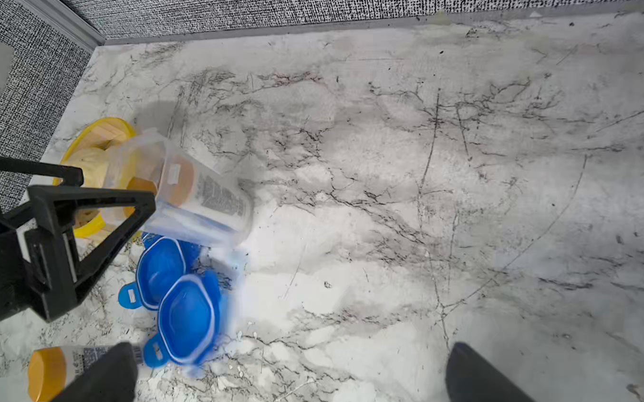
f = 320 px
Operator: How do the surface at (407,138) and the surface at (67,45) compare, which is closer to the camera?
Robot: the surface at (407,138)
Operator: For this image, determine the depth of the surface at (211,226).
Robot: 30.6 centimetres
Operator: Report the depth value at the surface at (59,369).
Robot: 27.0 centimetres
Operator: Need to know if the surface at (181,342) is further from the camera than the surface at (145,110).
Robot: no
